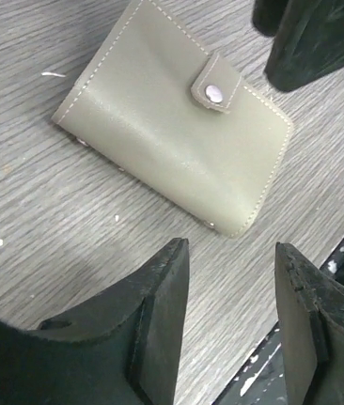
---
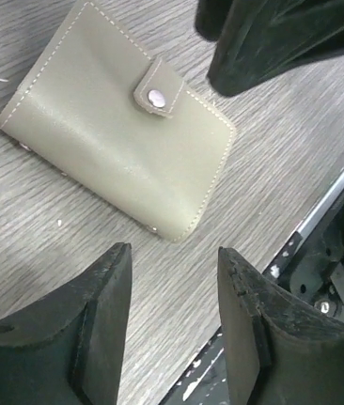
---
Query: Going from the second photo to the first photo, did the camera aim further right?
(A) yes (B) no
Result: (B)
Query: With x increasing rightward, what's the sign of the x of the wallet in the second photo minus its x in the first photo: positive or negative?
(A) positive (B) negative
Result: (B)
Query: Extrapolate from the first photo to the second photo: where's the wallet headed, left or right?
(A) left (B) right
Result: (A)
